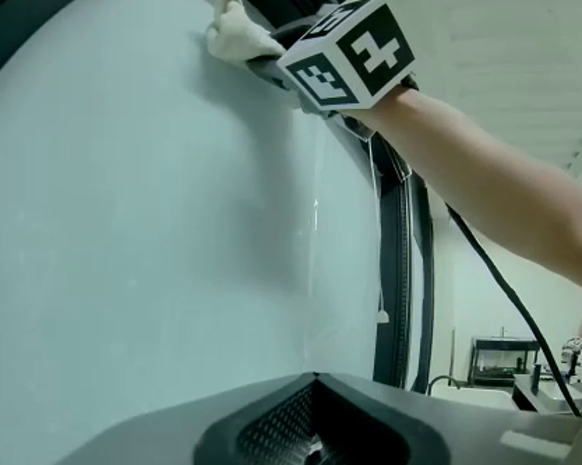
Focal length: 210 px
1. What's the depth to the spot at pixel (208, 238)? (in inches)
8.2
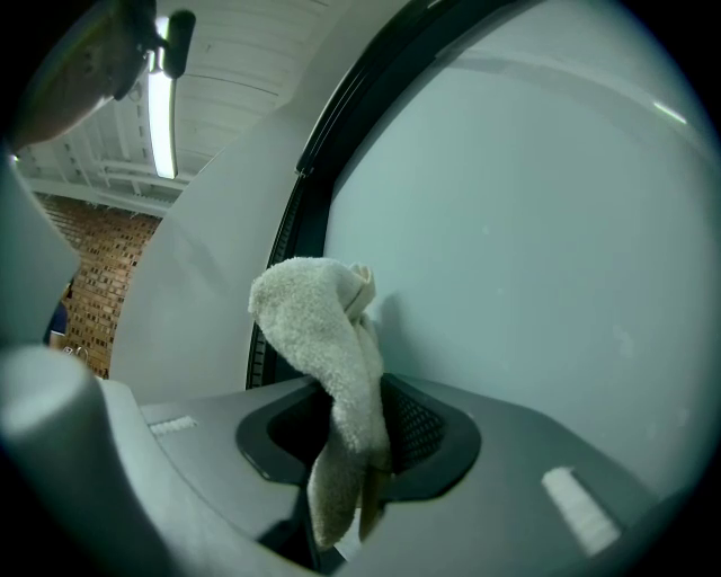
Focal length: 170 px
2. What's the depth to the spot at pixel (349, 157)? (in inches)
14.8
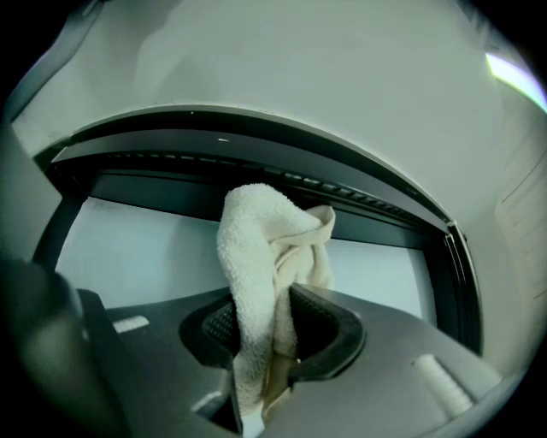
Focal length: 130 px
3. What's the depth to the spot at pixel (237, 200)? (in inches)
3.4
